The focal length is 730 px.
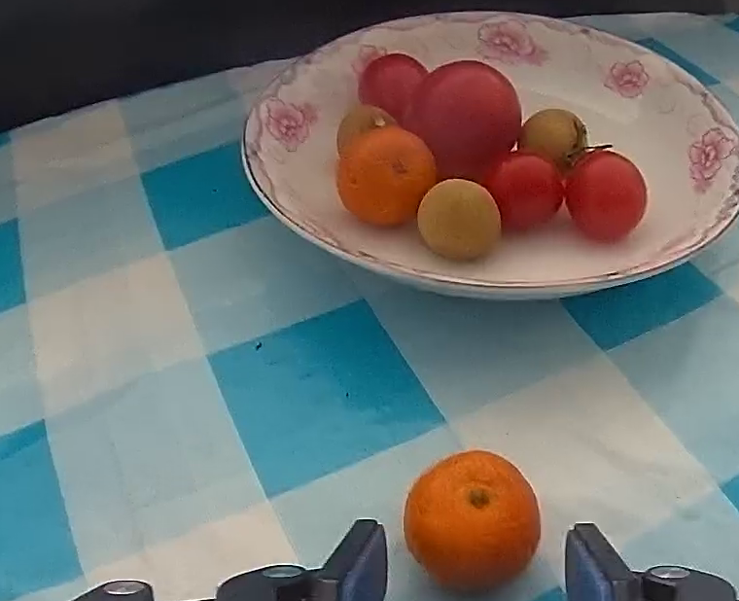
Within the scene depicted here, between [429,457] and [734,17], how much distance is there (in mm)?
352

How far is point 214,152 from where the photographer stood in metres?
0.30

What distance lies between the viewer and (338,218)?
0.804 ft

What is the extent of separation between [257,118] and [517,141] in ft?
0.31

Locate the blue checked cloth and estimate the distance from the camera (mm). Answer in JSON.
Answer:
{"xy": [308, 396], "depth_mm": 210}

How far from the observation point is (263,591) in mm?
98

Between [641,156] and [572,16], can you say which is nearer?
[641,156]

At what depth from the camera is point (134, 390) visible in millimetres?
214

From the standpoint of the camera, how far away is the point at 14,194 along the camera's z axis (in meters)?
0.29

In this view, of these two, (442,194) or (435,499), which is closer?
(435,499)

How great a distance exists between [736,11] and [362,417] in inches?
14.55

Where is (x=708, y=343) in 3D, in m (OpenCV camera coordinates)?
(0.108, 0.013, 0.215)

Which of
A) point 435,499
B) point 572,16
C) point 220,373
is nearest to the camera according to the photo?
point 435,499

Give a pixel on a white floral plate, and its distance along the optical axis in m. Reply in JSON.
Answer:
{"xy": [716, 143], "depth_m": 0.244}

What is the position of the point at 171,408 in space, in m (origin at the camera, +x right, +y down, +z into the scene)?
(-0.059, 0.031, 0.209)

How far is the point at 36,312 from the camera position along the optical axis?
23.9 centimetres

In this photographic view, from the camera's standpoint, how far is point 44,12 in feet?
0.95

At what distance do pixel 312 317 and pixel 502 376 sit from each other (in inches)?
2.49

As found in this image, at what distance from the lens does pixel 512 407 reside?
0.670 feet
